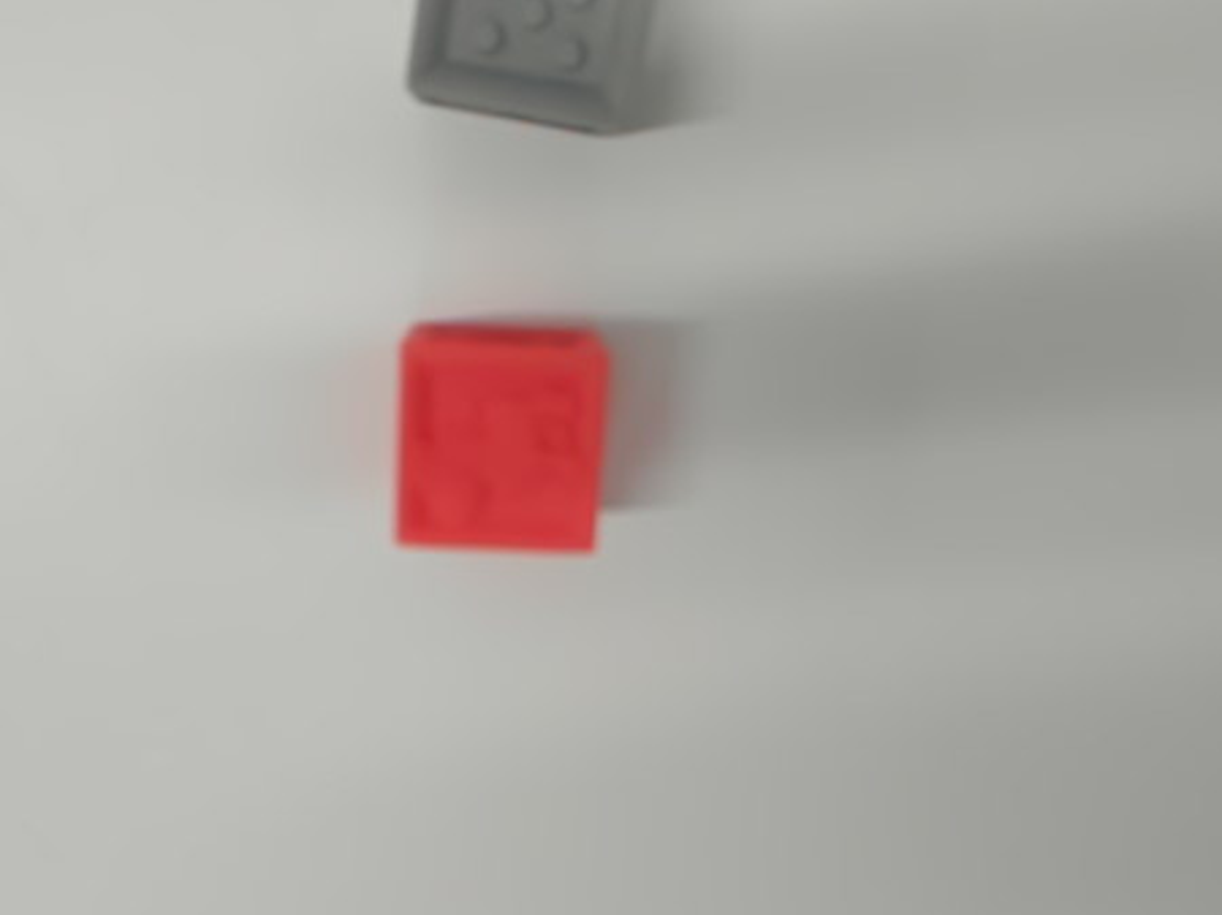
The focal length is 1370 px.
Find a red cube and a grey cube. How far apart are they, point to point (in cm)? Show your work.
Red cube: at (498, 400), depth: about 35.7 cm
Grey cube: at (517, 42), depth: about 33.1 cm
Offset across the image: about 8.1 cm
Depth offset = 35.7 - 33.1 = 2.6 cm
Straight-line distance = sqrt(offset across the image^2 + depth offset^2) = sqrt(8.1^2 + 2.6^2) = 8.5 cm
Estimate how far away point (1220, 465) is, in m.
0.414
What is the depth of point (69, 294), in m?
0.400
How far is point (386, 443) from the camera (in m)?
0.413
